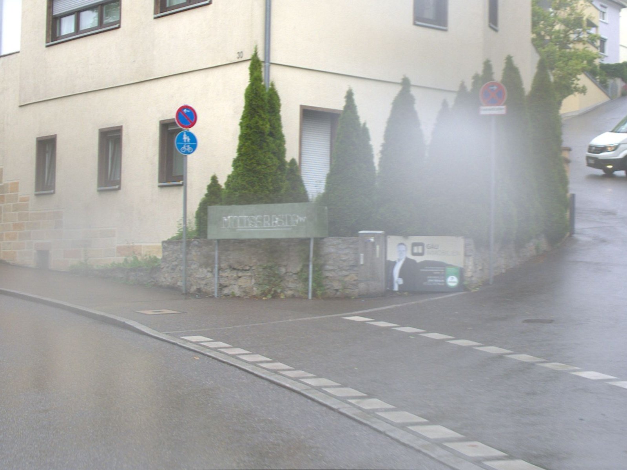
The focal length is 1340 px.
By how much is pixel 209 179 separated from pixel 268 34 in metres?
2.93

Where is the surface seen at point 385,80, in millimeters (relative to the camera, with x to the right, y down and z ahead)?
(1357, -2893, 25240)

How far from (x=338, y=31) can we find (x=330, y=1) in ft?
1.85

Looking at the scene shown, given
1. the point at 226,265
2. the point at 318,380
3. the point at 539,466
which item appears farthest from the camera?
the point at 226,265

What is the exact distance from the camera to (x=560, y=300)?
61.6 feet

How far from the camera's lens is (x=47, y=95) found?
1157 inches

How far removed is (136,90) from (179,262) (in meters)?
4.65

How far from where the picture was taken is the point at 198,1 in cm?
2519

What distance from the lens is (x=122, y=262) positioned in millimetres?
26537

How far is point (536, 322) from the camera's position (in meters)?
16.9

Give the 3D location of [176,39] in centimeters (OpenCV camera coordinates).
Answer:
(-261, -369, 2548)

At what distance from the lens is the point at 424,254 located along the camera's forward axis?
20.5 meters

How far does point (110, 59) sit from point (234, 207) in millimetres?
6847

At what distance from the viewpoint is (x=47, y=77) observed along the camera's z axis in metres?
29.4

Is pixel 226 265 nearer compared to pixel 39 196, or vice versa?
pixel 226 265

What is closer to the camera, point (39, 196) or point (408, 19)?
point (408, 19)

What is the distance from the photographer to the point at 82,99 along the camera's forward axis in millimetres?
28227

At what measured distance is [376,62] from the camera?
25.1 m

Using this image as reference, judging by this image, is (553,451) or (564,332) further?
(564,332)

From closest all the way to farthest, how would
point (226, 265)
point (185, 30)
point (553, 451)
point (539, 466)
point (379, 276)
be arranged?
1. point (539, 466)
2. point (553, 451)
3. point (379, 276)
4. point (226, 265)
5. point (185, 30)

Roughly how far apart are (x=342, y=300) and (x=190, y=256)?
3785 mm

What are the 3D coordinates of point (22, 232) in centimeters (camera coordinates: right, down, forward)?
(-657, -7, 3021)

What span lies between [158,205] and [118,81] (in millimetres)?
3044
